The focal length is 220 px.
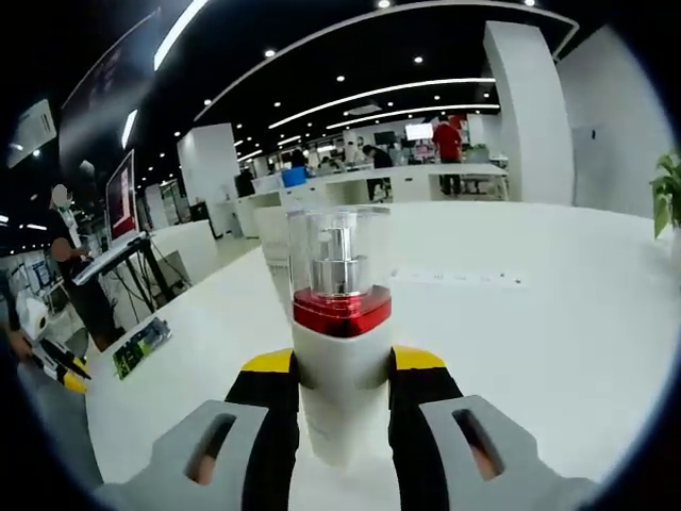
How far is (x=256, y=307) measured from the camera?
14.97 inches

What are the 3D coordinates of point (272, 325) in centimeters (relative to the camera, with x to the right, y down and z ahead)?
(-10.8, 11.5, 32.6)

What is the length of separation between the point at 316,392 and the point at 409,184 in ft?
7.388

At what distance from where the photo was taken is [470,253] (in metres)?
0.410

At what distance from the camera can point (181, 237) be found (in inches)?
63.27

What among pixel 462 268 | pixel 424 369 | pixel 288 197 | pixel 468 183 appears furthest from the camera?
pixel 468 183

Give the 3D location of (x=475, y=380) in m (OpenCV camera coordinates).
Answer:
(0.134, 0.131, 0.171)

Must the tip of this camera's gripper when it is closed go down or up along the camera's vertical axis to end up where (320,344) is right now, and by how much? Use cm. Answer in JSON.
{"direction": "up", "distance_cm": 2.0}

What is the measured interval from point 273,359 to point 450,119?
21.151 ft

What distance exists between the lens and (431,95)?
446.1 cm

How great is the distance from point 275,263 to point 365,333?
0.103 m

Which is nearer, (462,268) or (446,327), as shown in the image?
(446,327)

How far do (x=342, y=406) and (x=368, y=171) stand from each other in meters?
3.197

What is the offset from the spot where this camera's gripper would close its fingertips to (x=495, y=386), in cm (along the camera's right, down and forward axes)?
(14.0, 7.9, 2.6)

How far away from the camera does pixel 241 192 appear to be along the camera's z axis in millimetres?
3444

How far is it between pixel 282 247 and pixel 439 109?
639.1cm

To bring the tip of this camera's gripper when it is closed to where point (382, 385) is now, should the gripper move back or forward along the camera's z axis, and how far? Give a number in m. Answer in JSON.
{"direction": "back", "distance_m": 0.036}

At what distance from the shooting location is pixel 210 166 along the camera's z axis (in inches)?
151.67

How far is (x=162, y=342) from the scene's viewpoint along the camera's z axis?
29.8cm

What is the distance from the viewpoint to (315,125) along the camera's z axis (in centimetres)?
509.0

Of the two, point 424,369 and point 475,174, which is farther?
point 475,174

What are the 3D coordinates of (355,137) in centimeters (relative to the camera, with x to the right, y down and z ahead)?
(33.6, -285.0, 515.1)

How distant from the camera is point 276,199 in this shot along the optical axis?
381.4cm

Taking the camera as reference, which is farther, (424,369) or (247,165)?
(247,165)

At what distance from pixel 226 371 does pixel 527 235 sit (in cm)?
66.9

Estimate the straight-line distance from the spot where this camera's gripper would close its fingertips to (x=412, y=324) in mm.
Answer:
173

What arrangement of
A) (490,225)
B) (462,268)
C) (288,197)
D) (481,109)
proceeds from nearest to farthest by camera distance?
(462,268)
(490,225)
(288,197)
(481,109)
